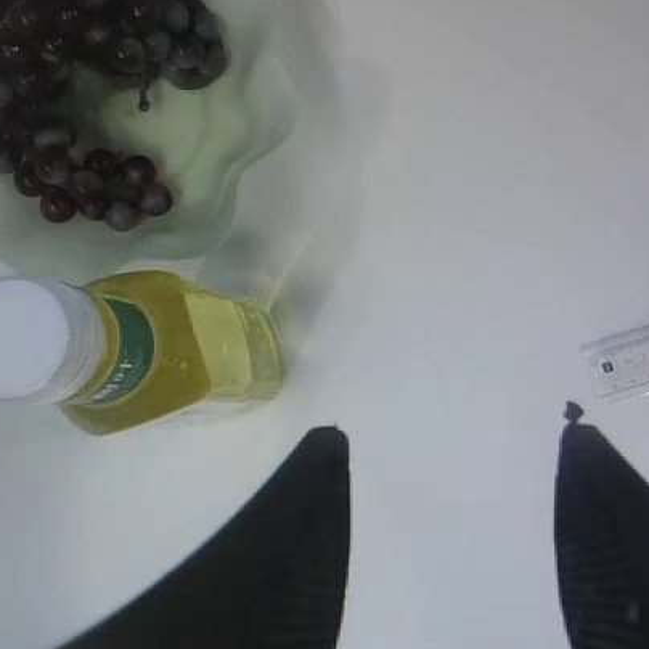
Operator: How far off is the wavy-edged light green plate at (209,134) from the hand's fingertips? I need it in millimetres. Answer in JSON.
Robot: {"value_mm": 390}
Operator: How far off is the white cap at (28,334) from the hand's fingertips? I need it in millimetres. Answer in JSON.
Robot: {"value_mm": 179}
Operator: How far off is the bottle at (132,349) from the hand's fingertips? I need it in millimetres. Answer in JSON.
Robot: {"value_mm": 198}
